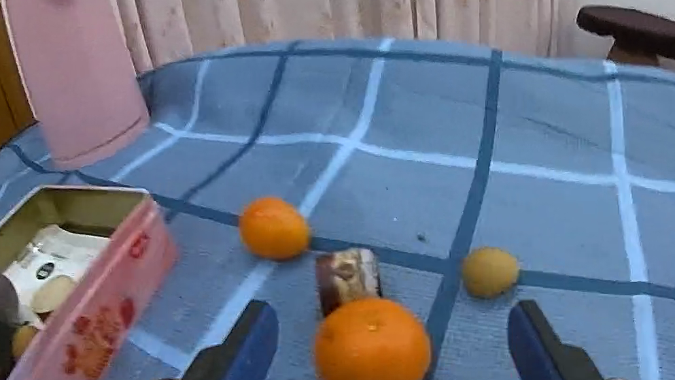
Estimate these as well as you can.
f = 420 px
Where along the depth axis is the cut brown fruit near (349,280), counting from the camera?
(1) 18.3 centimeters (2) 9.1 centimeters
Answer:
(1)
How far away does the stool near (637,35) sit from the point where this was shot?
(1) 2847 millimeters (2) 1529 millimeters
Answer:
(2)
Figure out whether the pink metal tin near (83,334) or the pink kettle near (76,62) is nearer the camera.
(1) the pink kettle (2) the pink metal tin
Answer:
(2)
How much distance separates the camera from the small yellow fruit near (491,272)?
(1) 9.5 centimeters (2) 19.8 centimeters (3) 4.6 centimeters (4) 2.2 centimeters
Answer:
(2)
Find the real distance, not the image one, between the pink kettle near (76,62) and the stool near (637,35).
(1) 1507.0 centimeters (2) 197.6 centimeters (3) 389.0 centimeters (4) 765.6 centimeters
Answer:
(2)
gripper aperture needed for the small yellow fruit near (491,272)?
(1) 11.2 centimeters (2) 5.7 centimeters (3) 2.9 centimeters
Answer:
(3)
